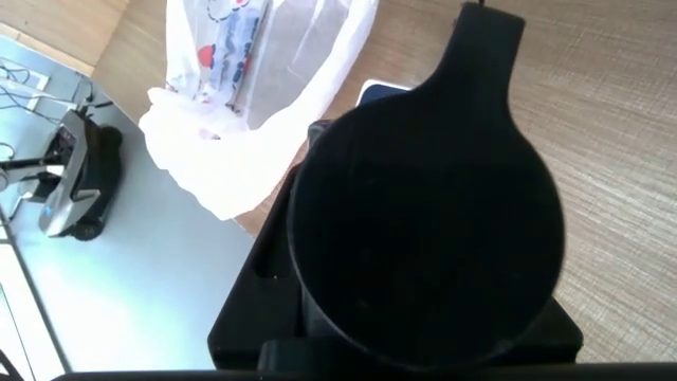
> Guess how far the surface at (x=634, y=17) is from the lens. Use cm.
It's about 24.6 centimeters away.
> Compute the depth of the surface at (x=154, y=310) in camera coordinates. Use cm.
The depth is 153.0 centimeters.
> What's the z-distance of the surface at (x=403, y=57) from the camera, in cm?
The surface at (x=403, y=57) sits about 33.5 centimeters away.
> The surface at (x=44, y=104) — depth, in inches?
The camera is 92.6 inches from the surface at (x=44, y=104).
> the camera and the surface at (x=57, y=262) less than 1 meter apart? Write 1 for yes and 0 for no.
0
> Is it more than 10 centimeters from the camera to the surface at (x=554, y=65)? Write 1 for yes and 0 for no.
1
